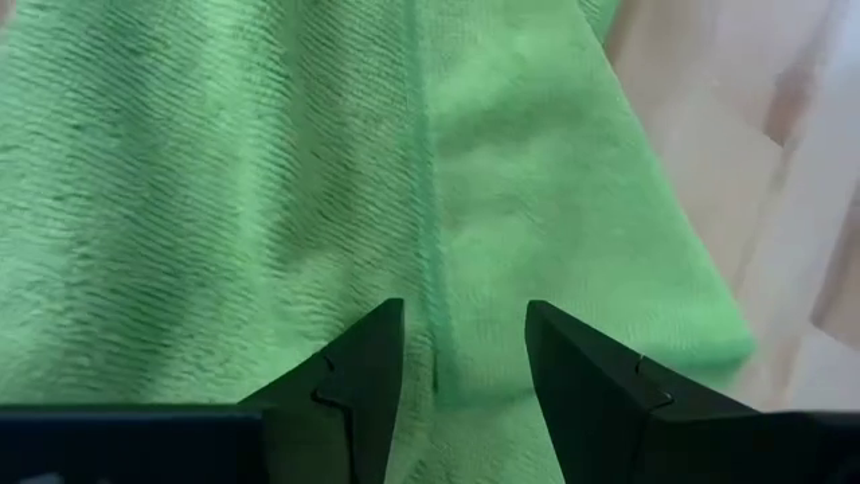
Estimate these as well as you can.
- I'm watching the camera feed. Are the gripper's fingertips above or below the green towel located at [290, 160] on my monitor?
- In the picture, the gripper's fingertips are below the green towel located at [290, 160].
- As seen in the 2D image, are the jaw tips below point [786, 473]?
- No.
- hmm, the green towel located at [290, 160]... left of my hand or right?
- From what I can see, left.
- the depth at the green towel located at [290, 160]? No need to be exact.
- About 0.11 m.
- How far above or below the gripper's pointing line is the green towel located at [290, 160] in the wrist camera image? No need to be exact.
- That's 0.04 m up, gripper frame.
